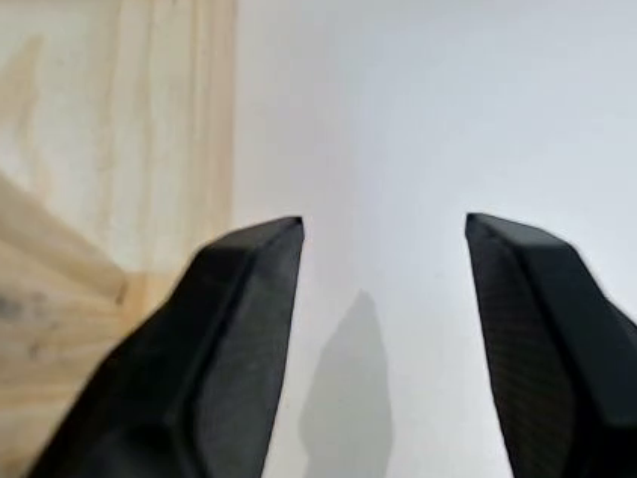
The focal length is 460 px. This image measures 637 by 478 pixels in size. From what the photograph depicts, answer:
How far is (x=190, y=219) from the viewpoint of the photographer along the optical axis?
0.139 metres

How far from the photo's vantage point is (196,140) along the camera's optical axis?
149 millimetres

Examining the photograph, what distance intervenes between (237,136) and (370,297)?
78 mm

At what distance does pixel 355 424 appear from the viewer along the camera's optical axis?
0.428 ft

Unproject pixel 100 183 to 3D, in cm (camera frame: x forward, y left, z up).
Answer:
(14.5, 6.5, 1.7)

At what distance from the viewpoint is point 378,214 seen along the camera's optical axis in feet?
0.509

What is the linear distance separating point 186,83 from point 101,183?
4.2 cm

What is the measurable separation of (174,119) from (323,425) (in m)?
0.104

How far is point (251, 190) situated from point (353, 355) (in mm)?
66

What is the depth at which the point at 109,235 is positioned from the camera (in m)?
0.139

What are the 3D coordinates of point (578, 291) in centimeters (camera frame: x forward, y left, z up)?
(6.1, -3.6, -0.7)

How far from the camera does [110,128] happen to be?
152 millimetres

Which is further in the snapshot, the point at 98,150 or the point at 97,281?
the point at 98,150

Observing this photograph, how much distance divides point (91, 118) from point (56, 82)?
2.0 centimetres

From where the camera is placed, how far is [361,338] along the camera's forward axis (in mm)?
139

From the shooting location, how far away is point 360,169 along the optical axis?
0.163 meters

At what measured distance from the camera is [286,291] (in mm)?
90

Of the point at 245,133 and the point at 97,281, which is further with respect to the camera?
the point at 245,133

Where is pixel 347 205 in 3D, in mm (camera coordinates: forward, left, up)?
(157, -10, 12)

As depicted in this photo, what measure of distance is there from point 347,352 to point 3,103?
13.5 cm
